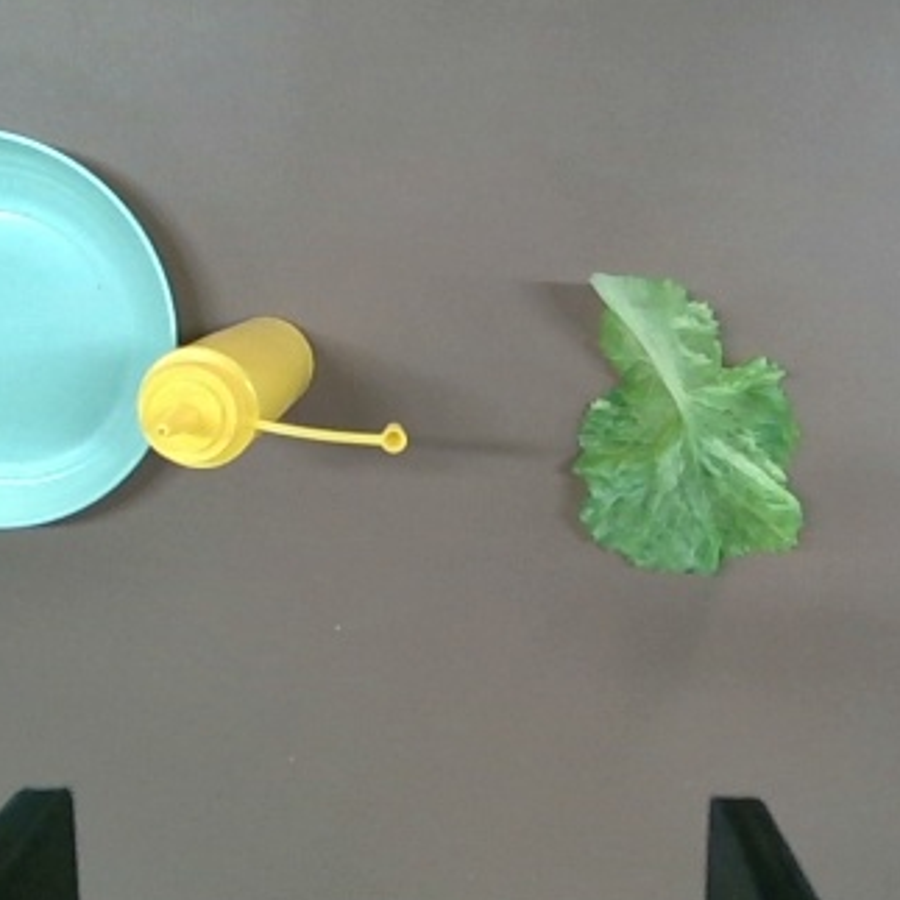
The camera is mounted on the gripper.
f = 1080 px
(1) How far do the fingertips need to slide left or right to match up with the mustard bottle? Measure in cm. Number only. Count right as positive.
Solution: -8.1
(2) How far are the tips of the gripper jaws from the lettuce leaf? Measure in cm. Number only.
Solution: 39.5
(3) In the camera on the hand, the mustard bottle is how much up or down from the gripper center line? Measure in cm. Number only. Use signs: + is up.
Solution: 4.3
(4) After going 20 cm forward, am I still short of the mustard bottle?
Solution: Yes
